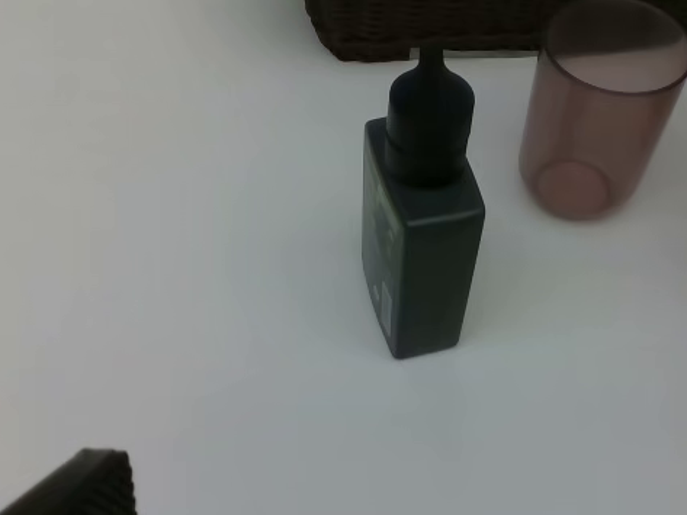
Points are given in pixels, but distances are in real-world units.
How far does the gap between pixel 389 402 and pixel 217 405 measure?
0.253ft

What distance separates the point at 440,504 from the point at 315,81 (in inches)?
10.39

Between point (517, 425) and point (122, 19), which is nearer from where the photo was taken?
point (517, 425)

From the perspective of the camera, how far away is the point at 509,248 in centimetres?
45.0

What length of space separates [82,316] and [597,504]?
0.249 m

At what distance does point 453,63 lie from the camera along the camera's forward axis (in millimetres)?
533

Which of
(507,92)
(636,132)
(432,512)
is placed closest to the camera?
(432,512)

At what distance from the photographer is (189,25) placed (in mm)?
552

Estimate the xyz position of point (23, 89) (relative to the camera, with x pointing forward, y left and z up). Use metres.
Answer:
(0.516, 0.180, 0.096)

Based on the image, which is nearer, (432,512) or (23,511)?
(23,511)

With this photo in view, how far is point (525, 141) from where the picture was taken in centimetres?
45.3

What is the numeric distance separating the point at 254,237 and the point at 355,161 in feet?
0.243

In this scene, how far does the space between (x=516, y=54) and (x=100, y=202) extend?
0.258 meters

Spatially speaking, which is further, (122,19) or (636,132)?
(122,19)

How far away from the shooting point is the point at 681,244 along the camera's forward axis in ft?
1.482

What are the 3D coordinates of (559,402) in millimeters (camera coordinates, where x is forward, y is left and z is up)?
(397, -99, -66)

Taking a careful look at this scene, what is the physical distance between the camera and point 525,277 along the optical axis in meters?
0.439

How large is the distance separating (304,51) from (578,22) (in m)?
0.190

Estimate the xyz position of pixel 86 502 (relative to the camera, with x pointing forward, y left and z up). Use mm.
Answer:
(108, 30, -29)

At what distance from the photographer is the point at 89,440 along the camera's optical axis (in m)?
0.388

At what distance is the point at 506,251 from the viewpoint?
1.473ft

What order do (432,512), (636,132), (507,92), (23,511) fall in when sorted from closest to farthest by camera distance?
(23,511)
(432,512)
(636,132)
(507,92)

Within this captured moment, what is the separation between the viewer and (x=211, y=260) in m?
0.445
